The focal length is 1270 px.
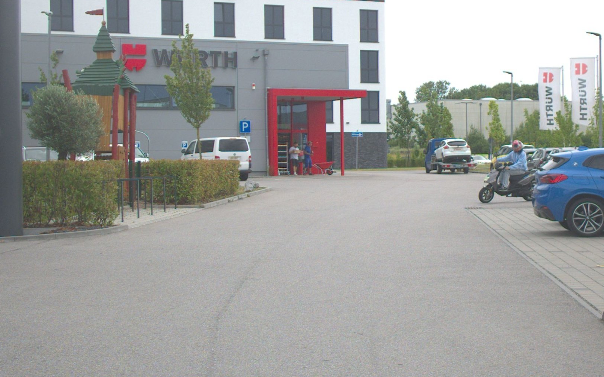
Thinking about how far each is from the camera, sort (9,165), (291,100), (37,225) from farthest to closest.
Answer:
(291,100), (37,225), (9,165)

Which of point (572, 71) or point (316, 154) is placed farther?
point (572, 71)

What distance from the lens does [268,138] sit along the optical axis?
6360cm

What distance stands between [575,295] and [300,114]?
55458 mm

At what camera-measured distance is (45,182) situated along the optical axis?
895 inches

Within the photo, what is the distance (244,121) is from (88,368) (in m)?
54.1

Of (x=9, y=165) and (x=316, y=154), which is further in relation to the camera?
(x=316, y=154)

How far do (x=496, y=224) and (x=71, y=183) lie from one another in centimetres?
838

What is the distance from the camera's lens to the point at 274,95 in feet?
209

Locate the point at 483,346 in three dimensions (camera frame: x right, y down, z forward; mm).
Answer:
(1441, 1249, 10120)

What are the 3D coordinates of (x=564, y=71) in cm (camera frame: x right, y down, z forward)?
(1635, -725, 7911)

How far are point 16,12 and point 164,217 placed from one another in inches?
269

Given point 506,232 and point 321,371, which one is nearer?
point 321,371

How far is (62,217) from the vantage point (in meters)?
22.9

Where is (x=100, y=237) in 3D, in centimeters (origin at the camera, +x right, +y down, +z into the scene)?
(-333, 80, 2102)

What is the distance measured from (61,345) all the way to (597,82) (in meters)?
65.5

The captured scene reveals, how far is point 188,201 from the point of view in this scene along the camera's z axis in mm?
31473

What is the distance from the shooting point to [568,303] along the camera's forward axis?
1299cm

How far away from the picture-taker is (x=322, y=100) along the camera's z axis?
69.3 metres

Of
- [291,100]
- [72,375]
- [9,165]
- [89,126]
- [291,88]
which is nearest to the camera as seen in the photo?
[72,375]

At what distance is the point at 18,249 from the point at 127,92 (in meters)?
17.6

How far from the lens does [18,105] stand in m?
20.9

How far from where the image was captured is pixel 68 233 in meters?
21.8
